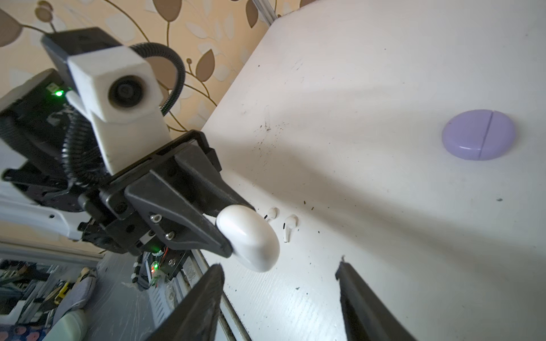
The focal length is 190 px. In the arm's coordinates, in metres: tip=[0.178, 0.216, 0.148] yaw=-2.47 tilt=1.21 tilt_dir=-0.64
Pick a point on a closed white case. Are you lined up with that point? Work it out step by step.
Closed white case: pixel (249, 237)
Spot straight below the gripper: (358, 298)
Offset right in the image ≈ -0.018 m
Offset up in the image ≈ 0.019 m
Image right, in the arm's axes = (cos(yaw), sin(yaw)) = (cos(-2.47), sin(-2.47)) = (-0.783, -0.622)
Image up, in the arm's axes = (-sin(yaw), cos(yaw)) = (0.622, -0.783)
Move = offset right × image right + offset up × image up = -0.018 × (-0.783, -0.622) + 0.019 × (0.622, -0.783) = (0.026, -0.004) m
Goal = tip + move = (0.178, 0.216) + (0.026, -0.004) = (0.204, 0.212) m
Length of the move = √(0.026² + (-0.004)²) = 0.026 m
Lined up (within 0.02 m)? 0.026 ≥ 0.02, so no
